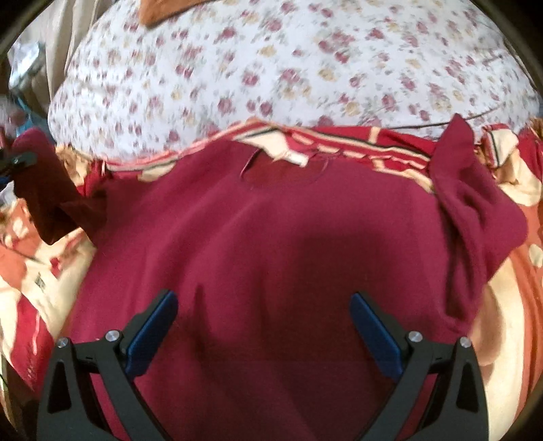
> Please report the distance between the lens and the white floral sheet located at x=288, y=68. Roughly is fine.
about 24 centimeters
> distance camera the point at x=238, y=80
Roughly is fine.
about 26 centimeters
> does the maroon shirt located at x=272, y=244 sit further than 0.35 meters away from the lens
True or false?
false
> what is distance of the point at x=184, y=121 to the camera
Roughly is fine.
about 31 centimeters
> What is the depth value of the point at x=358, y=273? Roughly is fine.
about 13 centimeters
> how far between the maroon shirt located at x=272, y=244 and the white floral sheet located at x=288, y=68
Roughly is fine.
about 27 centimeters
